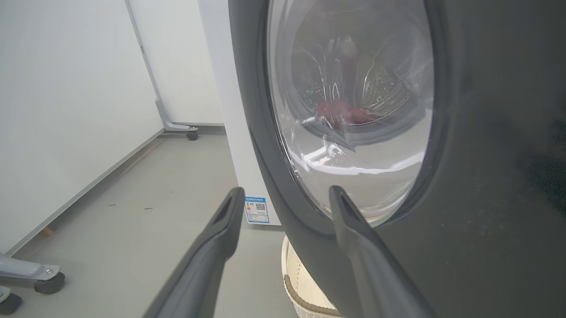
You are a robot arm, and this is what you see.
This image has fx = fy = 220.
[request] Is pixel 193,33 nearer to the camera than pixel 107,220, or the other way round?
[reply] pixel 107,220
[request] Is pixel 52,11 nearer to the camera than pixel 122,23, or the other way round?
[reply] pixel 52,11
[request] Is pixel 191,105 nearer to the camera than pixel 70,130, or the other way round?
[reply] pixel 70,130
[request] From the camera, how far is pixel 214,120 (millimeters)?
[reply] 1102 millimeters
